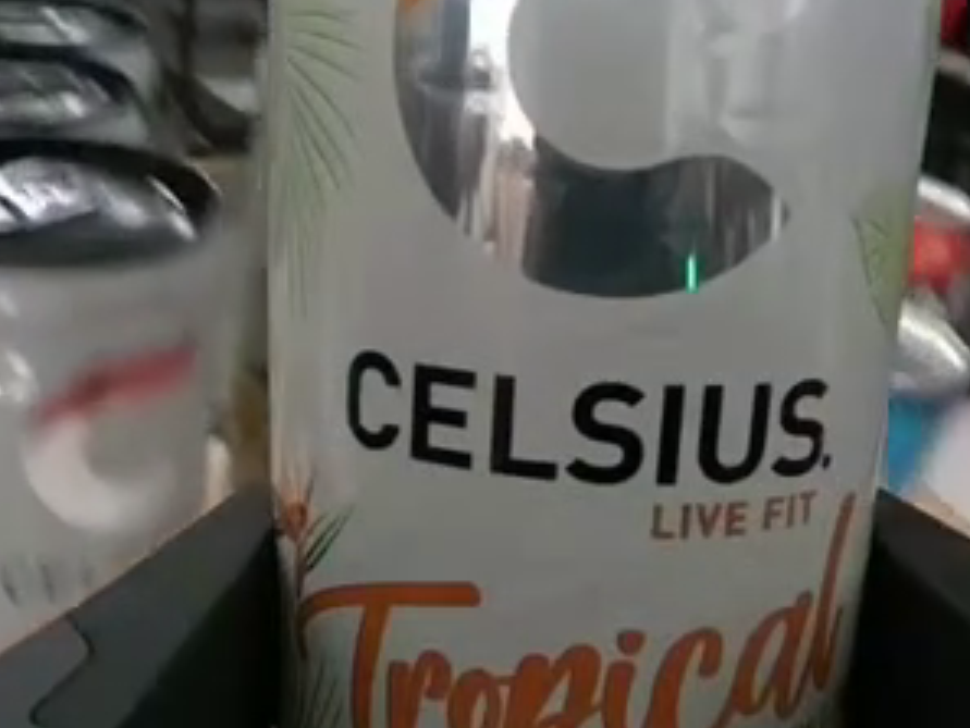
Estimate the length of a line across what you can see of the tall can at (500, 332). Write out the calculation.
Physical span ≈ 4.4 cm
Edges: (268, 331), (892, 334)
Span in the image = √((892 − 268)² + (334 − 331)²) = 624 px
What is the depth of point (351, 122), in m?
0.068
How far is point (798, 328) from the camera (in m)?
0.068
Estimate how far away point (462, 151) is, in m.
0.065
